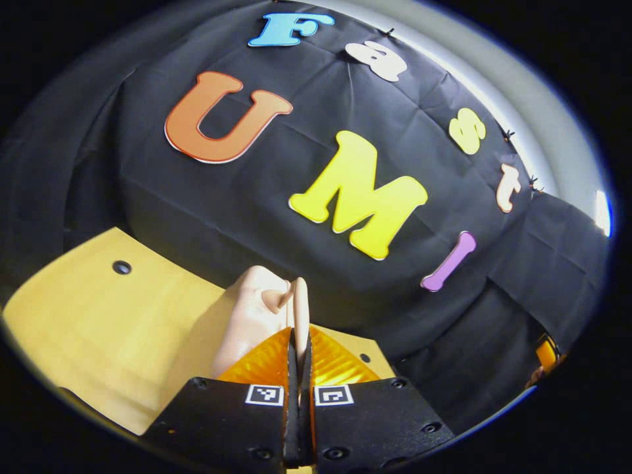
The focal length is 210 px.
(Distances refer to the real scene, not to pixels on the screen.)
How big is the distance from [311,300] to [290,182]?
403 millimetres

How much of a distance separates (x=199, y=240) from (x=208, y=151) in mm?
259

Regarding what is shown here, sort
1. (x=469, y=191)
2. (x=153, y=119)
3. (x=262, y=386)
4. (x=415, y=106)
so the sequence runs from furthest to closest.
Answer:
(x=469, y=191), (x=415, y=106), (x=153, y=119), (x=262, y=386)

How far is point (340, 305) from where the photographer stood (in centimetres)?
65.2

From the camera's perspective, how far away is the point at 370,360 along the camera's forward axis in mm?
618

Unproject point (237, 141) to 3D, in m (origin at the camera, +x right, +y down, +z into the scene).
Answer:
(-0.184, -0.264, 0.429)

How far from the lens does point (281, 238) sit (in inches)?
20.69

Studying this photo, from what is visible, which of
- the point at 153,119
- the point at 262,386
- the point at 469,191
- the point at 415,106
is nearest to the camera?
the point at 262,386

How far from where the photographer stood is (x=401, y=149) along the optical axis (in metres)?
0.499

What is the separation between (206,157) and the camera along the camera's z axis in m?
0.419

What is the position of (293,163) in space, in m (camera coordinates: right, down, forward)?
(-0.053, -0.202, 0.474)

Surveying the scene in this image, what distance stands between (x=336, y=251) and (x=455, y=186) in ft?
1.551

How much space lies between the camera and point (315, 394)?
58 mm

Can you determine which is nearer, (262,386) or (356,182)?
(262,386)

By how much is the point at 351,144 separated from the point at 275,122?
0.655 ft

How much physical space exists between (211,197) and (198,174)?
0.075m

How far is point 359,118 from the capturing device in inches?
18.02

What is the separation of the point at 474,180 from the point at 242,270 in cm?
85.8

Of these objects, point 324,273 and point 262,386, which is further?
point 324,273

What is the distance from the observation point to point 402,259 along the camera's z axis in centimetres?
60.4

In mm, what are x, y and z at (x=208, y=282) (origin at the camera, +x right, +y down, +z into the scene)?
(-302, 147, 519)

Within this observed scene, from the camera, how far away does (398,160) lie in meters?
0.507

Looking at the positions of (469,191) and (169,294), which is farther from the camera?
(469,191)
